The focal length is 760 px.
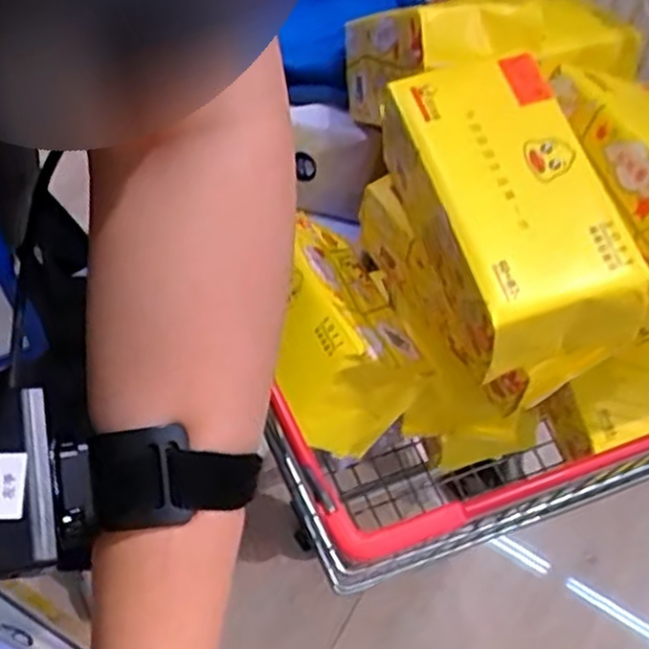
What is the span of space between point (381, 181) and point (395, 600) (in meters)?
0.91

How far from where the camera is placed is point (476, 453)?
0.71 m

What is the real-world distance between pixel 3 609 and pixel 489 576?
2.649 ft

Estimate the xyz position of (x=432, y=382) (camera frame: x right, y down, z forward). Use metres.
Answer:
(0.091, 0.049, 0.645)

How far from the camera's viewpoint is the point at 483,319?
48.0 cm

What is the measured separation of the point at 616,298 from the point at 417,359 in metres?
0.20

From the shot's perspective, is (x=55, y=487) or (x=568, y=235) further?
(x=568, y=235)

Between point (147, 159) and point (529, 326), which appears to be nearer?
point (147, 159)

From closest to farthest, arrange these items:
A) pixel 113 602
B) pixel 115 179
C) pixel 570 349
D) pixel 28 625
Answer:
pixel 113 602 → pixel 115 179 → pixel 570 349 → pixel 28 625

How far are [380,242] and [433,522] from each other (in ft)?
0.91

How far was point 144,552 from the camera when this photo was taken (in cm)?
26.3

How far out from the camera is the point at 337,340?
0.59 m

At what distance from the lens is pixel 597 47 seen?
683mm

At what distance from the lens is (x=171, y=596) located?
263 mm

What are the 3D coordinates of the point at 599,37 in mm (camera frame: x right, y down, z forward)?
(236, -246, 670)

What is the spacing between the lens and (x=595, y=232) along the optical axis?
1.619ft

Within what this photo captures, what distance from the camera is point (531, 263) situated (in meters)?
0.49

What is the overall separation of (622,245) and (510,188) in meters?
0.08

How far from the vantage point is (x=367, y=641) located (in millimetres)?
1310

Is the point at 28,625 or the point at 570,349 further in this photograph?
the point at 28,625

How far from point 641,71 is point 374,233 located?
0.959 ft

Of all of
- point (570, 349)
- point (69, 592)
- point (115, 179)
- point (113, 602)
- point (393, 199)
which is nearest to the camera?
point (113, 602)

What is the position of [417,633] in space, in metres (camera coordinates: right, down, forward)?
(0.160, 0.531, 1.291)
